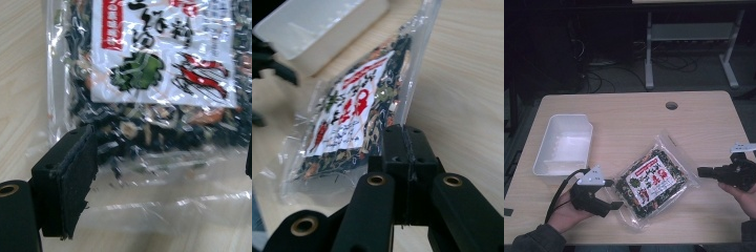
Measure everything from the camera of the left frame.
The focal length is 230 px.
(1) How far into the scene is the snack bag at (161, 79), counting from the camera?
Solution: 0.151 m.
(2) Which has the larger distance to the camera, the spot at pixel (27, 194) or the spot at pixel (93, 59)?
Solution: The spot at pixel (93, 59).
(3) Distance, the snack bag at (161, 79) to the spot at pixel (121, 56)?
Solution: 0.030 m.
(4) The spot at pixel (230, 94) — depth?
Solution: 0.155 m.
